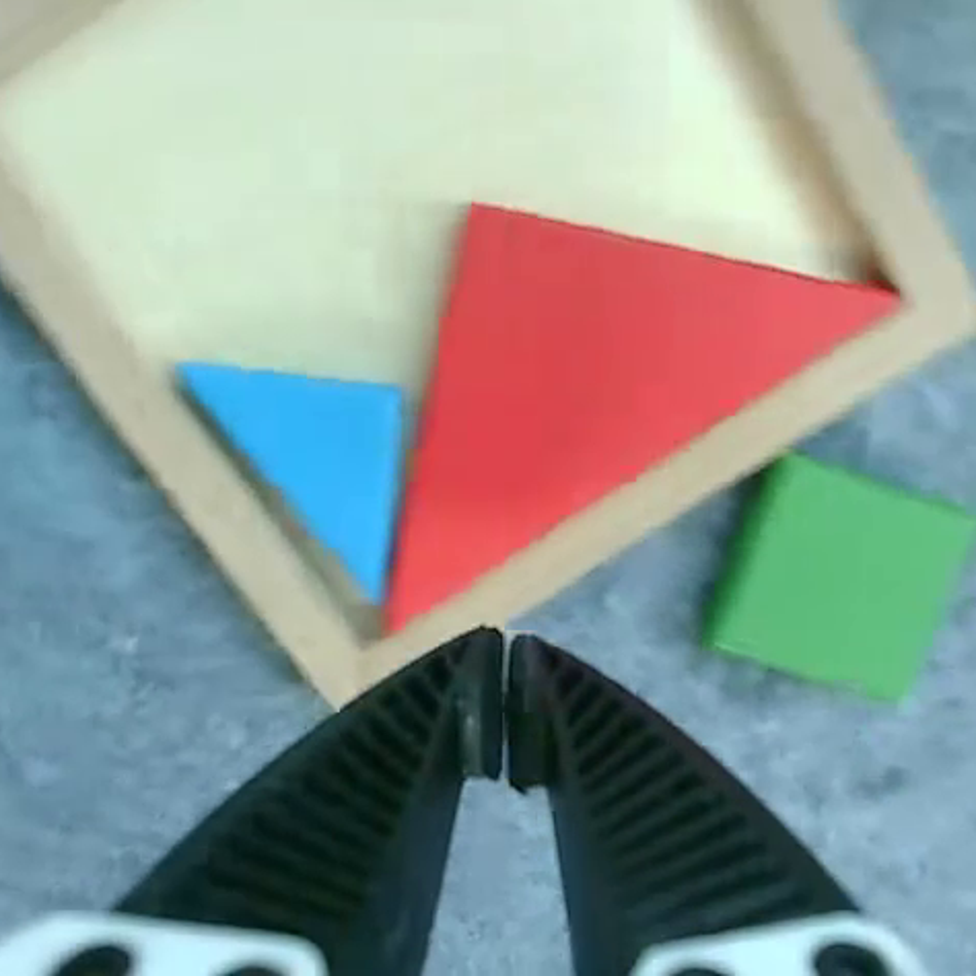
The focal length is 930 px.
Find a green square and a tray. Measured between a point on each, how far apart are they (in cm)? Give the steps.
Green square: pixel (843, 573), depth ≈ 15.2 cm
Tray: pixel (396, 153), depth ≈ 14.2 cm
Offset across the image ≈ 9.6 cm
Depth offset = 15.2 − 14.2 = 1.0 cm
Distance = √(offset across the image² + depth offset²) = √(9.6² + 1.0²) = 9.7 cm
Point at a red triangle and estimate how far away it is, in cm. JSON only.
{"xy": [602, 379], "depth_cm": 14.3}
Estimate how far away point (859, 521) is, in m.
0.150
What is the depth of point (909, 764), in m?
0.169
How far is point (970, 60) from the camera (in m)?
0.146
